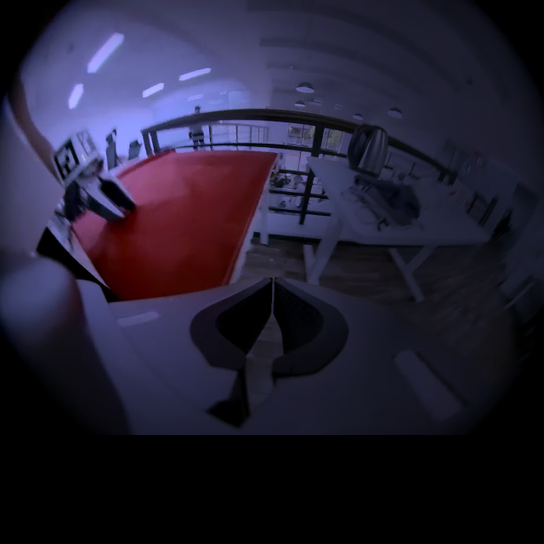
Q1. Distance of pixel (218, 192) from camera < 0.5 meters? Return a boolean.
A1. True

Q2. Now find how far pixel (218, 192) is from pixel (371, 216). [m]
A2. 0.341

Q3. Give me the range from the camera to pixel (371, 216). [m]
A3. 0.211

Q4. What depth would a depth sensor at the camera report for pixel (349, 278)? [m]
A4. 0.861

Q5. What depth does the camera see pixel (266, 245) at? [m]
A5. 1.101

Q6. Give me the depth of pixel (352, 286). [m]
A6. 0.806

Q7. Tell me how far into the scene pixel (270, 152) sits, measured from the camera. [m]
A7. 0.704

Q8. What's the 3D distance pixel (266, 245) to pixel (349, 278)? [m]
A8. 0.736

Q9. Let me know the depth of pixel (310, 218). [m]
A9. 1.279

